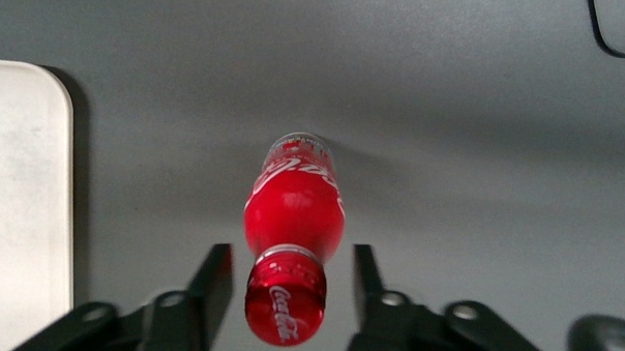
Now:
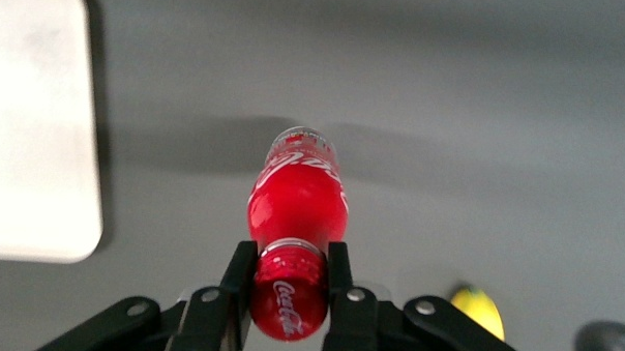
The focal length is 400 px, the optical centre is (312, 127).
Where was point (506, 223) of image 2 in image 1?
[544, 342]
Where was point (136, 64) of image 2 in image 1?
[123, 164]
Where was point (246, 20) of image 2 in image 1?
[247, 117]
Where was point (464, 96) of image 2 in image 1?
[490, 199]
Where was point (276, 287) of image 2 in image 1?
moved
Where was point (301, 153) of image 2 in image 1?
moved
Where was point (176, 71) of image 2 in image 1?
[167, 172]
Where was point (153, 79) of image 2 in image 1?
[142, 180]
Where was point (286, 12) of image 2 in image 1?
[290, 109]
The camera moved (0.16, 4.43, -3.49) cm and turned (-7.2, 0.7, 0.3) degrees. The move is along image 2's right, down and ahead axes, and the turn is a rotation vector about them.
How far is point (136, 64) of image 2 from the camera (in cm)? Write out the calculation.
In image 1: (123, 164)
Lens distortion: small
With the camera's turn undone = (123, 164) rotated by (7.2, -0.7, -0.3) degrees = (118, 115)
Disparity in y = 115 - 64 = 51 px
Pixels from centre = 115 - 127 = -12 px
Depth = (focal length * move down - pixels from centre * move ahead) / disparity = (400 * 4.43 - (-12) * (-3.49)) / 51 = (1772 - 41.88) / 51 = 1730.12 / 51 = 33.9 cm
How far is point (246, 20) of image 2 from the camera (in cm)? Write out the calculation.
In image 1: (247, 117)
Lens distortion: small
With the camera's turn undone = (247, 117) rotated by (7.2, -0.7, -0.3) degrees = (241, 67)
Disparity in y = 67 - 20 = 47 px
Pixels from centre = 67 - 127 = -60 px
Depth = (focal length * move down - pixels from centre * move ahead) / disparity = (400 * 4.43 - (-60) * (-3.49)) / 47 = (1772 - 209.4) / 47 = 1562.6 / 47 = 33.2 cm
